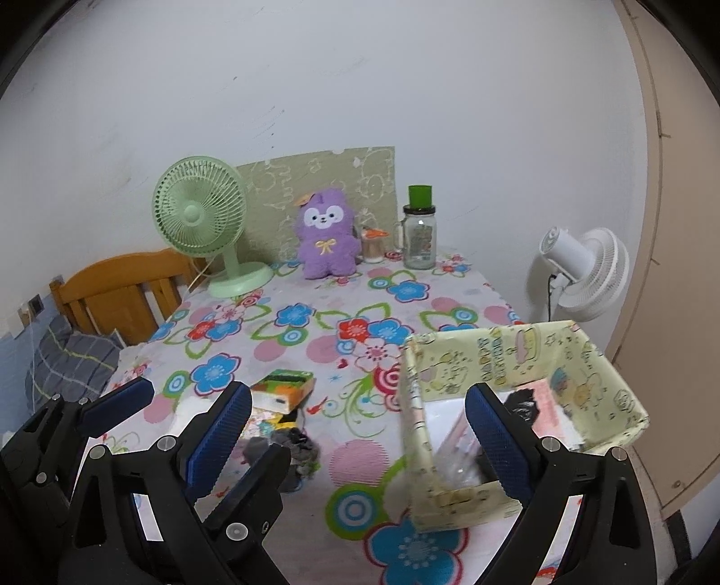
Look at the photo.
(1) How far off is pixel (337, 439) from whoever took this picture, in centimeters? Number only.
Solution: 26.7
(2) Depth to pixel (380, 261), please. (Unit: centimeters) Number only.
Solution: 67.7
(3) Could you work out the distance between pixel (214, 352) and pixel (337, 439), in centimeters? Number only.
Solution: 26.8
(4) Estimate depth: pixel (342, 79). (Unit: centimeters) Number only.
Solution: 50.8
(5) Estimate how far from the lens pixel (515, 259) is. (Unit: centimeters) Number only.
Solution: 75.5
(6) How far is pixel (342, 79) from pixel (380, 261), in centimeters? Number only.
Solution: 48.6
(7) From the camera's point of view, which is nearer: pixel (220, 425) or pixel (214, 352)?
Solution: pixel (220, 425)
